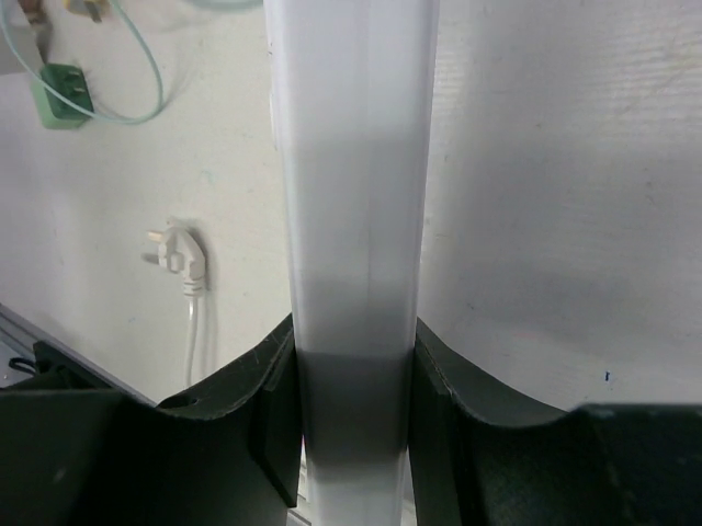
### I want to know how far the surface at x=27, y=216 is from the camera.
~50.4cm

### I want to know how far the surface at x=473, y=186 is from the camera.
~18.7cm

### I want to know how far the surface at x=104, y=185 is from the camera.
~37.8cm

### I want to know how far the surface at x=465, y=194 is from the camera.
~18.9cm

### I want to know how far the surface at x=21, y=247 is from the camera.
~54.2cm

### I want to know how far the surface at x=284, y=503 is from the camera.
~10.0cm

